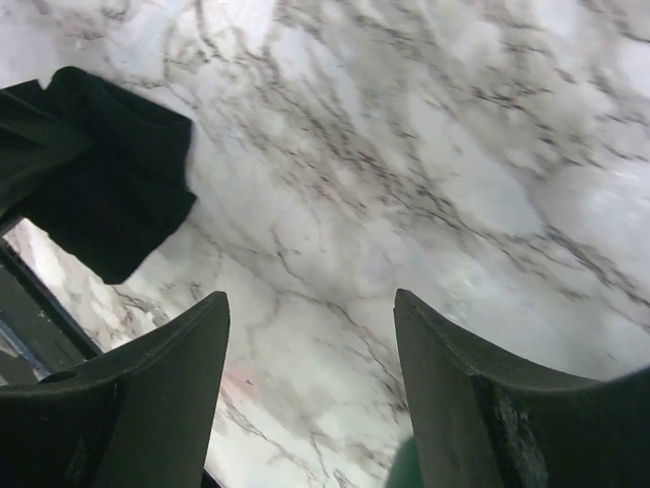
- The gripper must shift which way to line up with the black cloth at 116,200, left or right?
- Confirmed: left.
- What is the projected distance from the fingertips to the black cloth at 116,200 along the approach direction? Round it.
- Something like 7cm.
